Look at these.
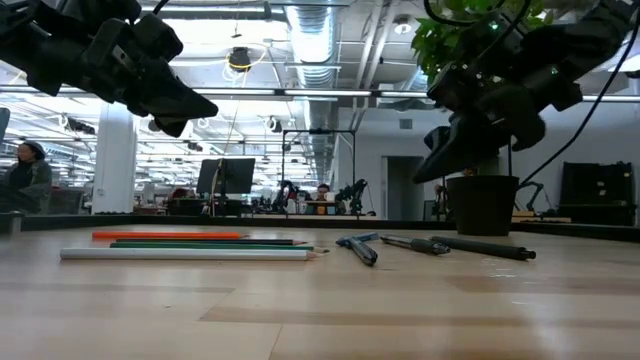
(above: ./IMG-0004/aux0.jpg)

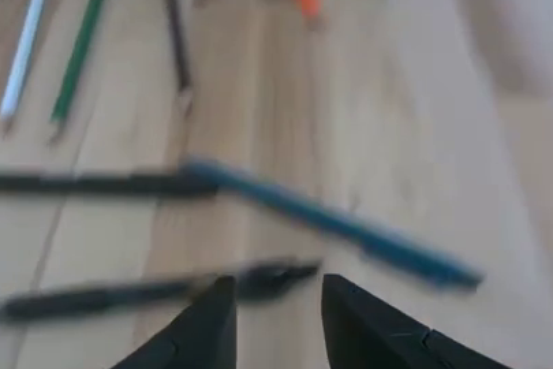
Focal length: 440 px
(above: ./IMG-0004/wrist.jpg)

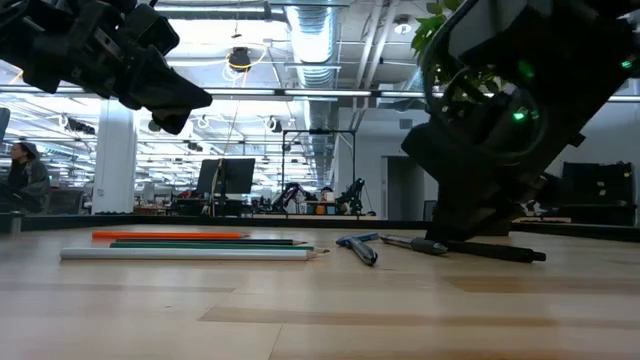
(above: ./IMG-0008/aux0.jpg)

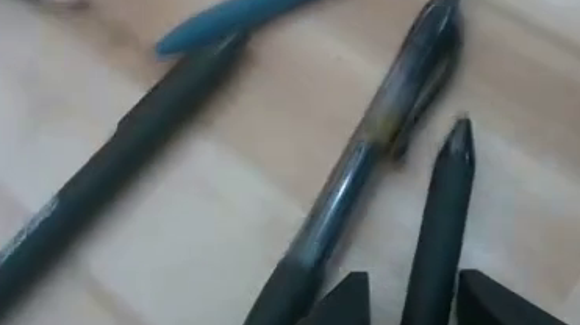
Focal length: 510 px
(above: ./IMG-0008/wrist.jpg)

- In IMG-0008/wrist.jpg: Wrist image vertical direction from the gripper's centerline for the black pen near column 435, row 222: up
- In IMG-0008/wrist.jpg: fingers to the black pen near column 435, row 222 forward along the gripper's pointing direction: 1cm
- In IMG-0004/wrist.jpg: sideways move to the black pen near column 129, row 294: 6cm left
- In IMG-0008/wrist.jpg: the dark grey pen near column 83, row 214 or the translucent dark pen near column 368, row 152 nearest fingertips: the translucent dark pen
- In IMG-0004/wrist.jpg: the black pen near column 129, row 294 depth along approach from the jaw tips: 6cm
